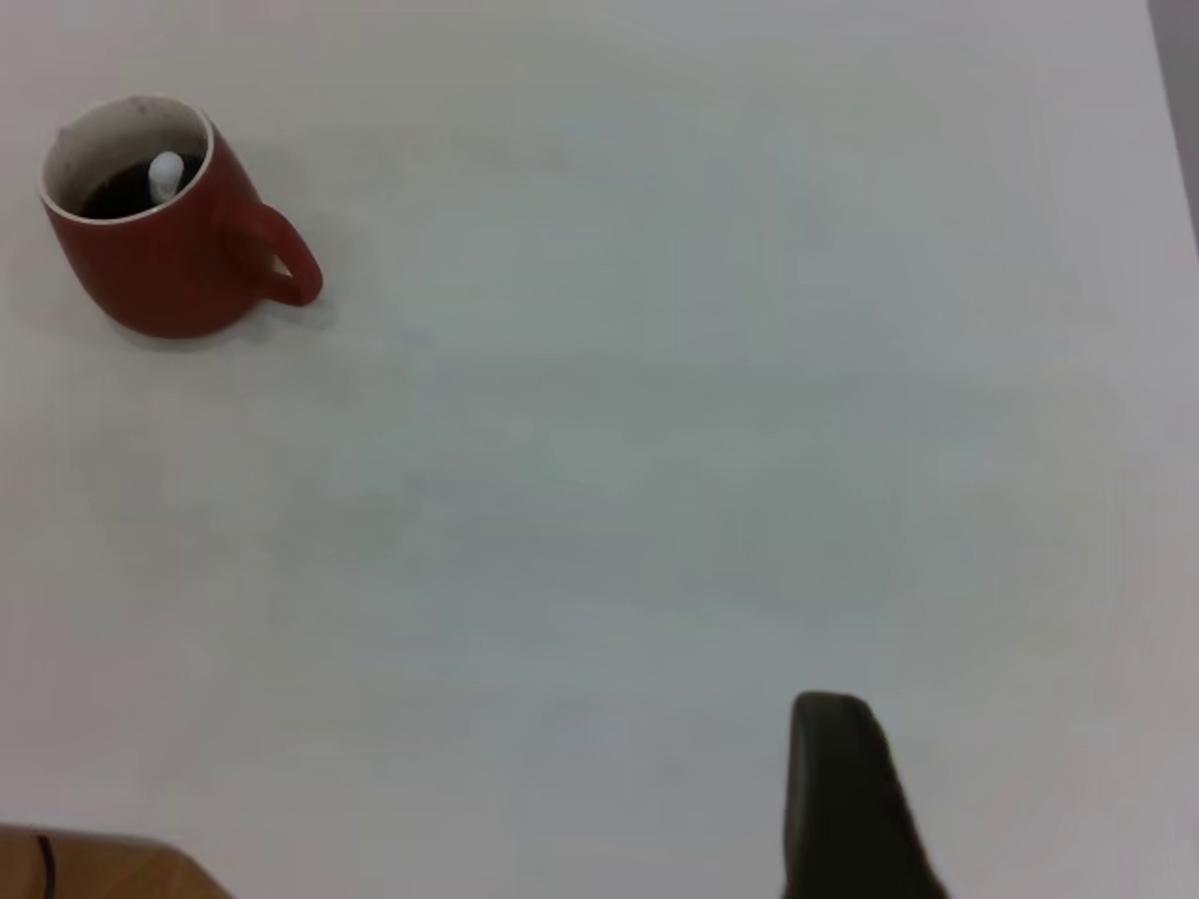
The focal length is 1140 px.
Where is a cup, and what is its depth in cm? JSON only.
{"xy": [169, 236], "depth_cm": 51.6}
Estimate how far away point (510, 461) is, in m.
0.542
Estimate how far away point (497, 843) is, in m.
0.460
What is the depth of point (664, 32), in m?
0.675
